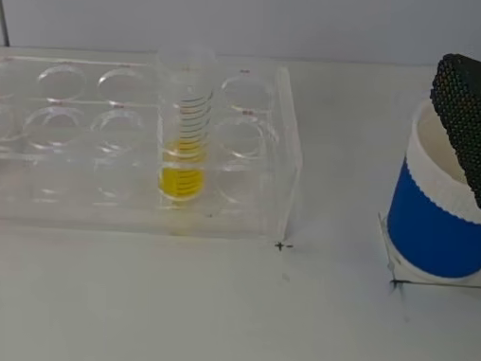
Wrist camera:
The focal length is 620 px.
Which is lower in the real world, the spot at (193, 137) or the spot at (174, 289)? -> the spot at (174, 289)
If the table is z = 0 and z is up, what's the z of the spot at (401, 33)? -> approximately 0.028 metres
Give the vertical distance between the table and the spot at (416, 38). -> approximately 0.024 metres
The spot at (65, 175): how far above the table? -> approximately 0.021 metres
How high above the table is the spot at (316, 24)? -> approximately 0.034 metres
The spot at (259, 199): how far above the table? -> approximately 0.016 metres
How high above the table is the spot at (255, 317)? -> approximately 0.000 metres
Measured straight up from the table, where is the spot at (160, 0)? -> approximately 0.050 metres
